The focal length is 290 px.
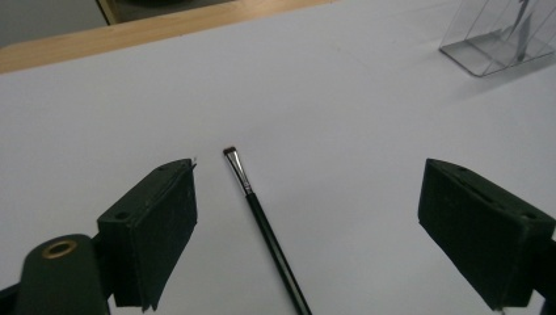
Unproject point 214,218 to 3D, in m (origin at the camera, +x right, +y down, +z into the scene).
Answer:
(-0.043, 0.041, 0.192)

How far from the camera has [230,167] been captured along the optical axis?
21.7 centimetres

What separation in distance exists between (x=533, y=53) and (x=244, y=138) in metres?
0.314

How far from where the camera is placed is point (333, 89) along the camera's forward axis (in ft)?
0.898

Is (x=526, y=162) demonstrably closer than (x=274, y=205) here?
No

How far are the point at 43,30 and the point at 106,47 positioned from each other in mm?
1080

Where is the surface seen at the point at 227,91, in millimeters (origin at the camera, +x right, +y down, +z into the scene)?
(-48, -63, 269)

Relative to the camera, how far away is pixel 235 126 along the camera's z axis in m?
0.243

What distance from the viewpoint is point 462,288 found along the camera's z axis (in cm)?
16.9

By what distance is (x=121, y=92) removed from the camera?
0.265 metres

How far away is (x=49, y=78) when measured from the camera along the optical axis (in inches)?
10.79

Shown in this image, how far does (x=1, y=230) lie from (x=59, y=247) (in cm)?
18.2

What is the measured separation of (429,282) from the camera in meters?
0.171

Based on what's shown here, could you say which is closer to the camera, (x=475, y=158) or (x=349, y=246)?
(x=349, y=246)

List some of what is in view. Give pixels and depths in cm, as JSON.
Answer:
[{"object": "thin black brush", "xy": [262, 222], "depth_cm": 18.9}]

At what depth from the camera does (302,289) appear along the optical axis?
167 mm

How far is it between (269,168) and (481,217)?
0.516 feet

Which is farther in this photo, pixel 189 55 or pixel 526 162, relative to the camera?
pixel 189 55
